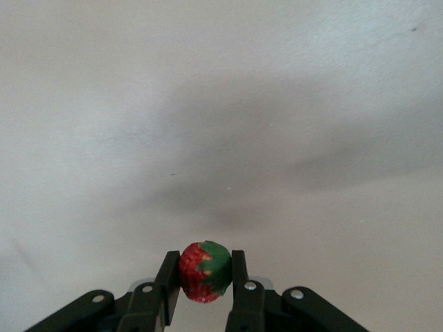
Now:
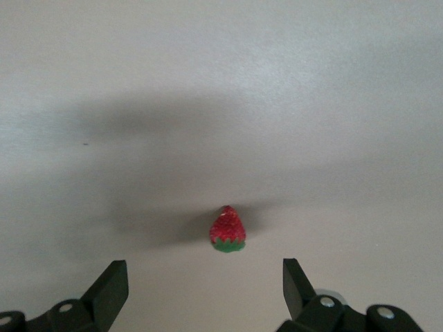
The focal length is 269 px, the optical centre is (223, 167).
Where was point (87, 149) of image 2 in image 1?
[416, 36]
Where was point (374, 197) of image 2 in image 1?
out of view
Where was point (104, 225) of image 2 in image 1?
[426, 130]
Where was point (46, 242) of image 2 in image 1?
[353, 160]
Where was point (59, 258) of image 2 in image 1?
[365, 176]
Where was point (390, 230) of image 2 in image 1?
out of view
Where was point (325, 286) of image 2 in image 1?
out of view
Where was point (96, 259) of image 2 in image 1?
[410, 174]
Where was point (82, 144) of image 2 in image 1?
[410, 31]
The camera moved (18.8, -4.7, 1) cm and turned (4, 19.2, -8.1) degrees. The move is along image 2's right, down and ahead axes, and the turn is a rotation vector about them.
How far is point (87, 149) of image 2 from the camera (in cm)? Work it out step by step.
Match in image 1: (416, 36)
Lens distortion: small
Without the rotation = (416, 36) rotated by (-4, -19.2, 8.1) degrees = (311, 94)
Disparity in x = 311 − 87 = 224 px
Pixels from centre = 311 − 223 = 88 px
Depth = (focal length × move right − pixels from centre × move ahead) ÷ disparity = (269 × 18.8 − 88 × 1) ÷ 224 = (5057.2 − 88) ÷ 224 = 4969.2 ÷ 224 = 22.2 cm
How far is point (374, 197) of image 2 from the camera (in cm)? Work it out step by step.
Match in image 1: out of view, so can't triangulate
Depth ≈ 24.1 cm
